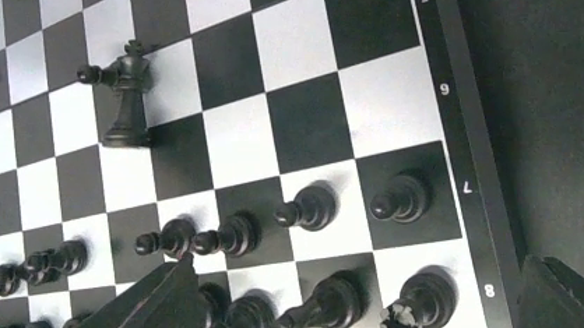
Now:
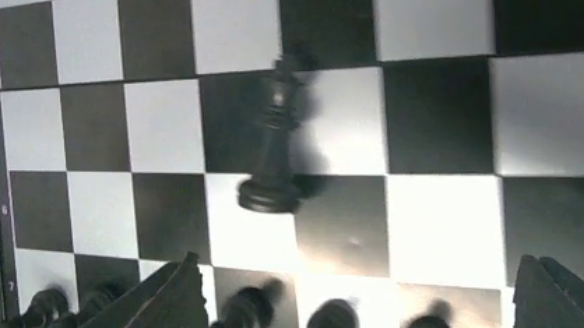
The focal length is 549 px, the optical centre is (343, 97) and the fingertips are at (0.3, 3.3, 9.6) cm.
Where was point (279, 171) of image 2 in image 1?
[128, 118]
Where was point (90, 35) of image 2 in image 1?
[28, 65]
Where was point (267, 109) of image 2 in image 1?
[121, 77]
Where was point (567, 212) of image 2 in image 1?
[309, 108]
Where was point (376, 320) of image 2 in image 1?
[208, 223]
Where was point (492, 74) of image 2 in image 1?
[254, 24]
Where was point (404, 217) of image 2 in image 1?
[216, 139]
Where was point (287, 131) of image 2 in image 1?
[140, 94]
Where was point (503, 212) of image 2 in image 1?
[271, 118]
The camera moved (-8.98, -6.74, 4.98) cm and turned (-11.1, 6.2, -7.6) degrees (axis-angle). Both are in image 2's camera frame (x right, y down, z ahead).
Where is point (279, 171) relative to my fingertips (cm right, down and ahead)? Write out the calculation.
Match in image 1: (128, 118)
Lens distortion: small
Without the rotation = (128, 118) rotated by (11.1, -6.2, 7.6) degrees = (58, -26)
Parallax in x = 58 - 279 = -221 px
Pixels from centre = 58 - 343 = -285 px
Depth = (focal length × move right - pixels from centre × move ahead) / parallax = (549 × (-8.98) - (-285) × 4.98) / (-221) = (-4930.02 - (-1419.3)) / (-221) = -3510.72 / (-221) = 15.9 cm
Right of the camera = (x - centre x) × depth / focal length = (279 - 343) × 15.9 / 549 = -1.9 cm
Down from the camera = (y - centre y) × depth / focal length = (171 - 97) × 15.9 / 549 = 2.1 cm
Offset = (right, down, depth) - fingertips = (-1.9, 2.1, 15.9) - (0.3, 3.3, 9.6) = (-2.2, -1.2, 6.3) cm
Is that point where the fingertips would close? no
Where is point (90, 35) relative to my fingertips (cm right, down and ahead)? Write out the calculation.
Match in image 1: (28, 65)
Lens distortion: small
Without the rotation = (28, 65) rotated by (11.1, -6.2, 7.6) degrees = (-56, -102)
Parallax in x = -56 - 90 = -146 px
Pixels from centre = -56 - 343 = -399 px
Depth = (focal length × move right - pixels from centre × move ahead) / parallax = (549 × (-8.98) - (-399) × 4.98) / (-146) = (-4930.02 - (-1987.02)) / (-146) = -2943 / (-146) = 20.2 cm
Right of the camera = (x - centre x) × depth / focal length = (90 - 343) × 20.2 / 549 = -9.3 cm
Down from the camera = (y - centre y) × depth / focal length = (35 - 97) × 20.2 / 549 = -2.3 cm
Offset = (right, down, depth) - fingertips = (-9.3, -2.3, 20.2) - (0.3, 3.3, 9.6) = (-9.6, -5.6, 10.6) cm
Is that point where the fingertips would close? no
